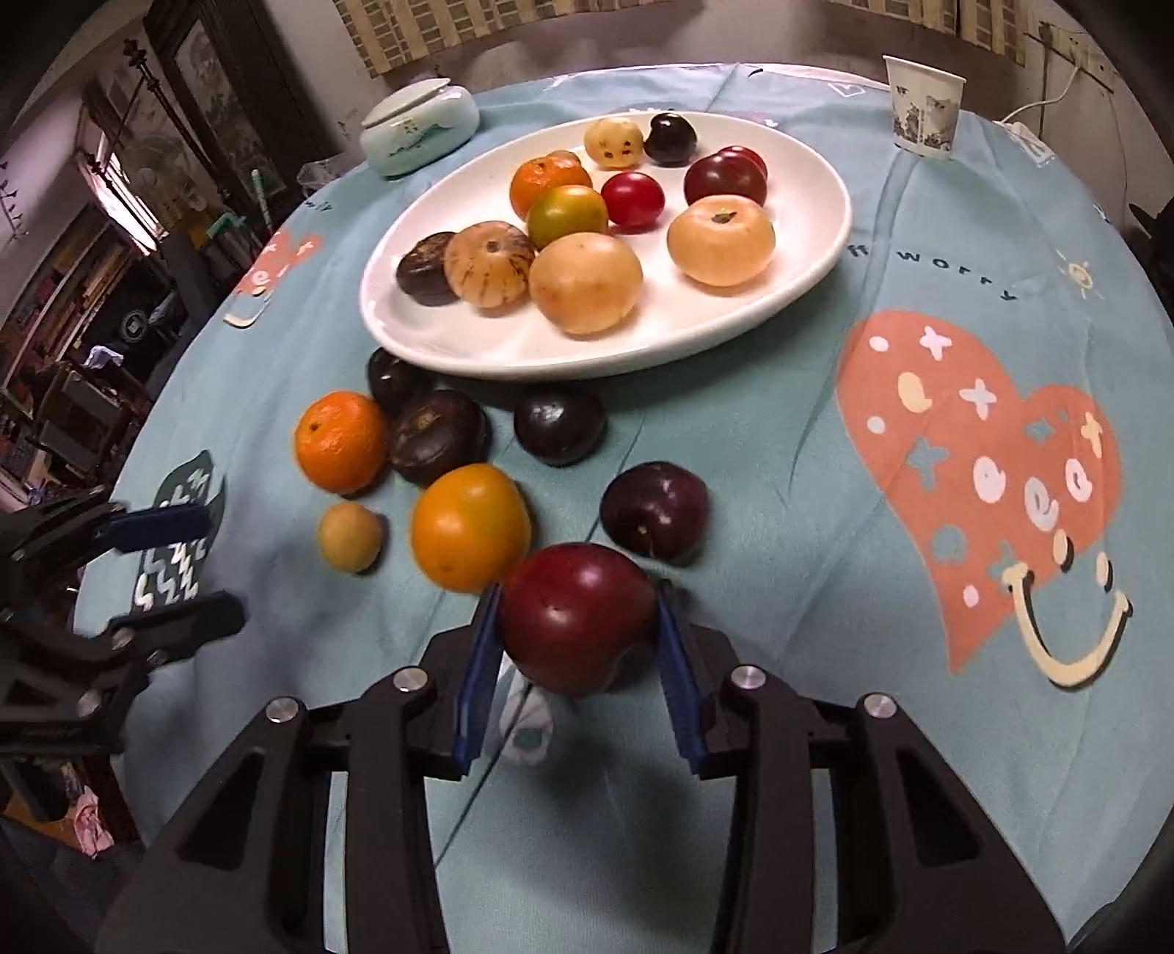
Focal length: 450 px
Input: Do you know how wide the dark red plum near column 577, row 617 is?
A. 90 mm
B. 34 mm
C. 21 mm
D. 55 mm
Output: B
